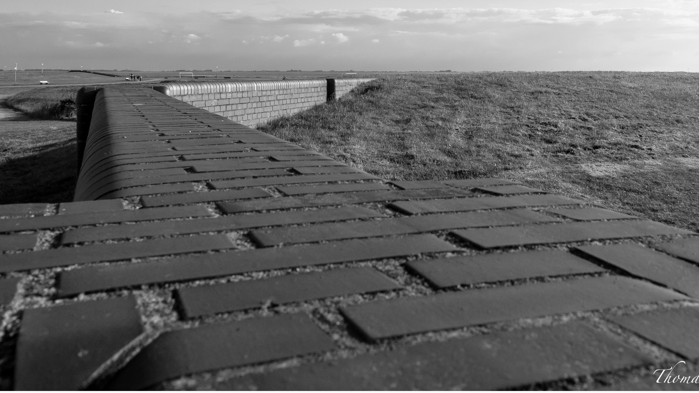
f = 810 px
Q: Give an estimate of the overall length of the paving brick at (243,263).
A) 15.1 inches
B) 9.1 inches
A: B
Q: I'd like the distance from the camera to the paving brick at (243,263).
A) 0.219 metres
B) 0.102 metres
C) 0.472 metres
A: C
